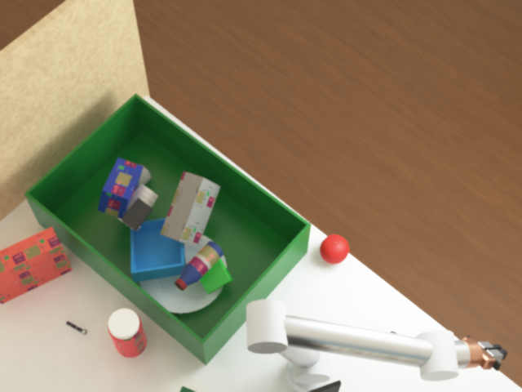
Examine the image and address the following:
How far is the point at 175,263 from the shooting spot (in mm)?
2146

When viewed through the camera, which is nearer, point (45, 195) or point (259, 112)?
point (45, 195)

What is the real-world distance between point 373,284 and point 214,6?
1.65 meters

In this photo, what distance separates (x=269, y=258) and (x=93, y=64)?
67.3 centimetres

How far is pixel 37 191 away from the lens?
2.15 metres

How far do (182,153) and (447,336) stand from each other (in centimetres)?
88.6

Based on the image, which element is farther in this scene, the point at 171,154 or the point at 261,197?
the point at 171,154

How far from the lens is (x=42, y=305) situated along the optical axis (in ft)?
7.08

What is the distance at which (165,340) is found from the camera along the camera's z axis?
212.0 centimetres

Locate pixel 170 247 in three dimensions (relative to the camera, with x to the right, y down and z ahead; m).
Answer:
(-0.235, 0.132, 2.189)

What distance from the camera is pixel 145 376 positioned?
6.813 feet

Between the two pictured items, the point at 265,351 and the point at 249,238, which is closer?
the point at 265,351

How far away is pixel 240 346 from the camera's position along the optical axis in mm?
2116

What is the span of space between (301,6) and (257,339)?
79.15 inches

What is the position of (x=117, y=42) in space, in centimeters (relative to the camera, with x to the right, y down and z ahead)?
(-37.0, -39.3, 217.9)

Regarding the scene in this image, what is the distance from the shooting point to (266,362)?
2.10m

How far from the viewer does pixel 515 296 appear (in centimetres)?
285.8
